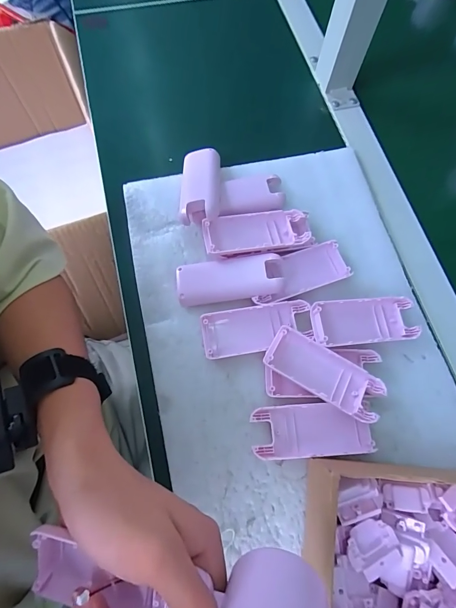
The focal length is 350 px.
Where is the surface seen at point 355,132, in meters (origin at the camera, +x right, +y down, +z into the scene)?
(0.167, -0.225, 0.463)

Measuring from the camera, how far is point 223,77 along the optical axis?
627 millimetres

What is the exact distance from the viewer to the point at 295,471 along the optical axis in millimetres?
305

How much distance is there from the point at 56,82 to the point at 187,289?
665 millimetres

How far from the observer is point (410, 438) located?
0.322 metres

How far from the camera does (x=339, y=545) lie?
26.9cm

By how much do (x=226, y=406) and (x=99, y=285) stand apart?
1.048 ft

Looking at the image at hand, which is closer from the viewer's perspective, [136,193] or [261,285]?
[261,285]

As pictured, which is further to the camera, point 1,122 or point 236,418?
point 1,122

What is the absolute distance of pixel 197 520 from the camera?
0.653 feet

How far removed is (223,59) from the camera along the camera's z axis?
57.8 centimetres

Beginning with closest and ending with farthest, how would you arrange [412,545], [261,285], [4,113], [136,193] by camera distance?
[412,545], [261,285], [136,193], [4,113]

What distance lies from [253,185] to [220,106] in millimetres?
399

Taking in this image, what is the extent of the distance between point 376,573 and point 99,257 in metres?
0.475

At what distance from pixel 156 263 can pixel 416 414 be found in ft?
0.955

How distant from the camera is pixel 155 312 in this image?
0.352m

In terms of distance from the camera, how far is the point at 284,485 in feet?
0.989

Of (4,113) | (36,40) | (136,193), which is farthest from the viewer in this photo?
(4,113)

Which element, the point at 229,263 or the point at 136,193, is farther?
the point at 136,193

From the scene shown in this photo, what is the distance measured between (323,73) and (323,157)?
162mm

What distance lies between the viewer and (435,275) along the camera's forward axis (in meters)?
0.398

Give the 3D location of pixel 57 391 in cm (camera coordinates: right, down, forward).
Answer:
(-11.3, 5.8, 23.5)

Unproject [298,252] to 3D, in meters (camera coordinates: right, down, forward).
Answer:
(0.072, -0.053, 0.363)
